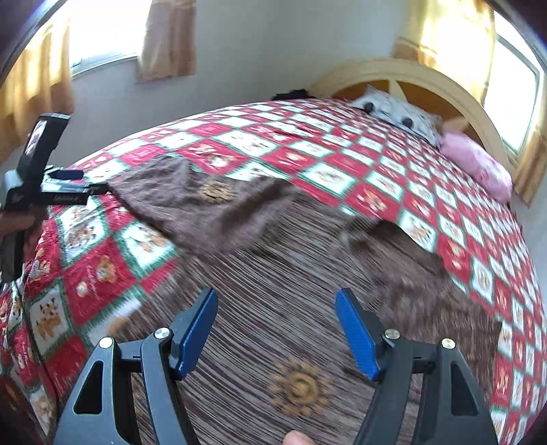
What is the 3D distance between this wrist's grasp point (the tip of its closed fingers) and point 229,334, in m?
0.073

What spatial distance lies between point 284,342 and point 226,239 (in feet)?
0.422

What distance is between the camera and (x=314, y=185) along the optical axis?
0.342 meters

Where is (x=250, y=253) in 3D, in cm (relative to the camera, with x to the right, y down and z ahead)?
(-2.8, 1.9, 22.8)

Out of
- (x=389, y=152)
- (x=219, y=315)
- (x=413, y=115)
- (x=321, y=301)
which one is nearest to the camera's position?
(x=219, y=315)

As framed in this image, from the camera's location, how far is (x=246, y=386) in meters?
0.134

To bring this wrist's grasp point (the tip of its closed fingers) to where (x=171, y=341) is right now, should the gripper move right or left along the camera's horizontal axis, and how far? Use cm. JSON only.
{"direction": "left", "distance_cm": 4.2}

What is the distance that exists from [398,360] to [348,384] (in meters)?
0.125

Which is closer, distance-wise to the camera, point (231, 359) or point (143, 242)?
point (231, 359)

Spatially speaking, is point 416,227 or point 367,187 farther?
point 367,187

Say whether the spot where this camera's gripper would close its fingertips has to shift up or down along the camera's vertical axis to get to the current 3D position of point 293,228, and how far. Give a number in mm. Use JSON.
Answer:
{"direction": "up", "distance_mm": 45}

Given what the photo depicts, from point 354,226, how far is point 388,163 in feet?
1.254

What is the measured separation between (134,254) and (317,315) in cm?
21.3

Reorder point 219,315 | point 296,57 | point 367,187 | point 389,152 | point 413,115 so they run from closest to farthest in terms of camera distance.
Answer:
1. point 219,315
2. point 367,187
3. point 389,152
4. point 413,115
5. point 296,57

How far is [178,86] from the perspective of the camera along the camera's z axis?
102.6 cm

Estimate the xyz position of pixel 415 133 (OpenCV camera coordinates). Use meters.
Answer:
(0.830, -0.608, 0.941)

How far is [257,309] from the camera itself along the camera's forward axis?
18.5 centimetres

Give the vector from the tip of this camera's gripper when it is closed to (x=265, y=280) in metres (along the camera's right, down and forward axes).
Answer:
(-0.012, 0.008, 0.078)

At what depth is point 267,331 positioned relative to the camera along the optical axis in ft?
0.564

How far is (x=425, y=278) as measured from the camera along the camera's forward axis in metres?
0.236

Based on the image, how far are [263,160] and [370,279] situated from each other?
29.1 centimetres

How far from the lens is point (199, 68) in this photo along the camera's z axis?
3.413 feet

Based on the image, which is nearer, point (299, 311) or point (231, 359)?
point (231, 359)

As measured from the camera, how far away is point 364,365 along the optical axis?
0.065m

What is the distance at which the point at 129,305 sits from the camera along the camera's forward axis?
0.164 meters

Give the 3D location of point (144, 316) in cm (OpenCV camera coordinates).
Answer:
(-12.0, 7.4, 15.5)

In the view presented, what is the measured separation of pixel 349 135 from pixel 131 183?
0.662 metres
